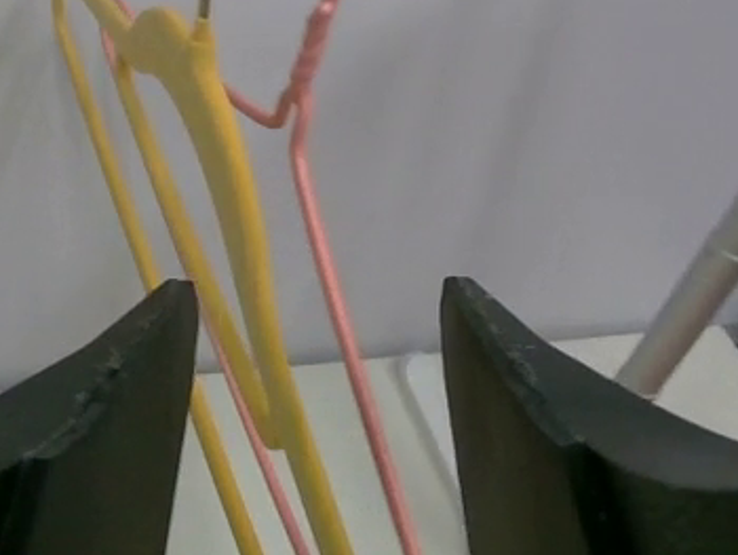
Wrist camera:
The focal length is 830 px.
Prompt: depth of the surface at x=656, y=68
(in centimeters) Answer in JSON.
Response: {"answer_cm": 58.1}

Prompt: what depth is the surface at x=66, y=304 at
(in centimeters) Answer in JSON.
Response: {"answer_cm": 58.6}

Prompt: What distance is the surface at x=736, y=402 from the camera at, in centimeters? Answer in JSON.
Response: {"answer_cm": 81.0}

Prompt: Between the surface at x=41, y=64 and the surface at x=688, y=140, how far is it, in centimeters? Answer in JSON.
Response: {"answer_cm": 48.2}

Prompt: Would you say the surface at x=41, y=64 is behind the surface at x=401, y=81, depth-wise, from the camera's view? Answer in JSON.
Response: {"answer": false}

